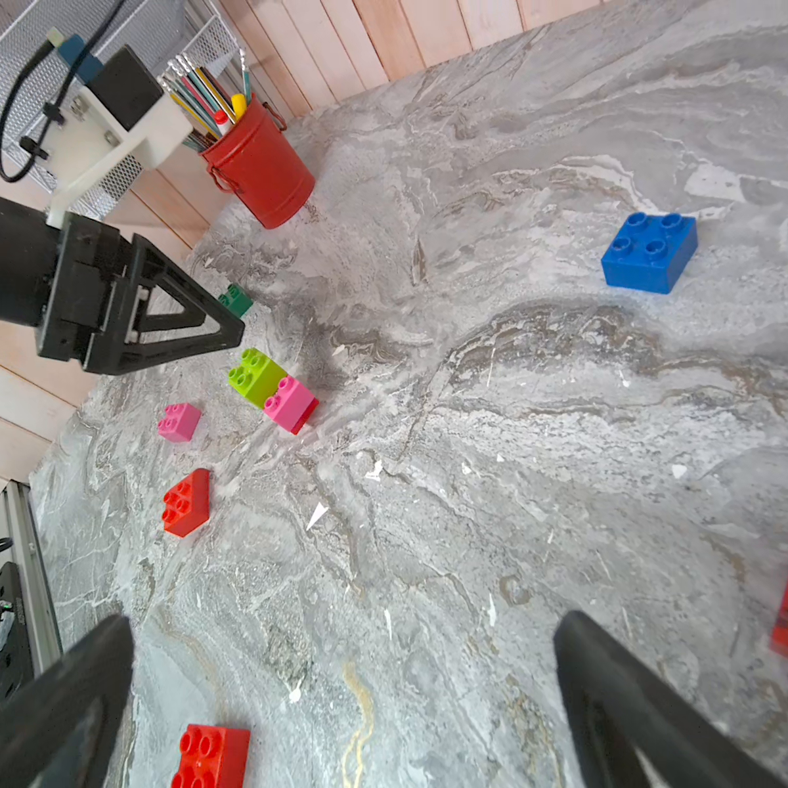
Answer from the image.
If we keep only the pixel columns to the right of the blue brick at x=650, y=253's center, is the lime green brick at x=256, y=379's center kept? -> no
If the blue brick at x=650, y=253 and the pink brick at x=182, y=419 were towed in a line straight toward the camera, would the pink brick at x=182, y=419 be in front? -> no
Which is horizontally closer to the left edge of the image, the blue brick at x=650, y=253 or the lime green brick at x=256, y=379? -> the lime green brick
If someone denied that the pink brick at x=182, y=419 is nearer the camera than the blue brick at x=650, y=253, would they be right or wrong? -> right
